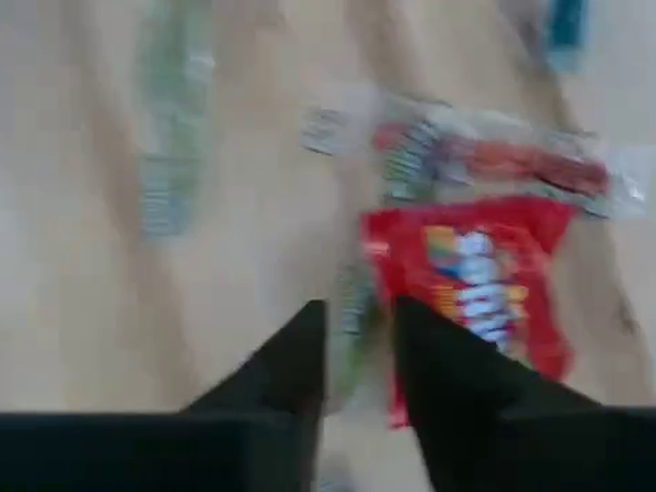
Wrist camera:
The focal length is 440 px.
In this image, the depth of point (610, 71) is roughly 16.0 centimetres.
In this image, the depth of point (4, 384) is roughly 18.4 centimetres.
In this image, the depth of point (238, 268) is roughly 17.4 centimetres.
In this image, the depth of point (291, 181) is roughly 17.2 centimetres.
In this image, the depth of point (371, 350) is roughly 16.9 centimetres.
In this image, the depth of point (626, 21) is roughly 15.9 centimetres.
